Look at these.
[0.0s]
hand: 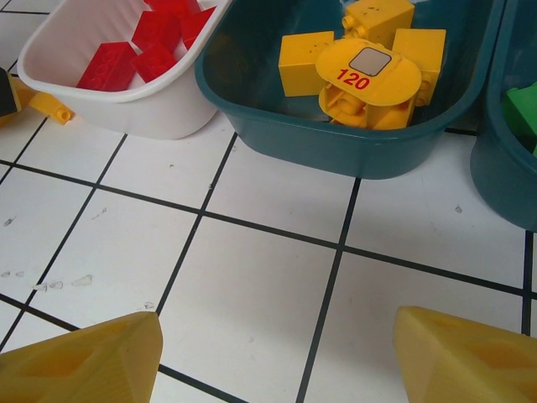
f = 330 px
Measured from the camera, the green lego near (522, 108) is 20 cm away.
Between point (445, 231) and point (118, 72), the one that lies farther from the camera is point (118, 72).
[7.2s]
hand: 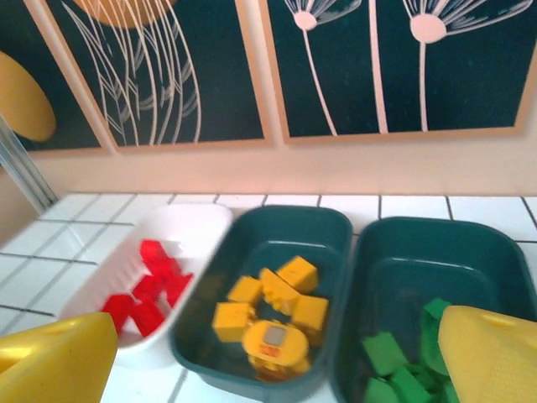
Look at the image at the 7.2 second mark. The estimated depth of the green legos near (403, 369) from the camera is 29 cm.
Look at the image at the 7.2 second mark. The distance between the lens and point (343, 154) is 53 cm.
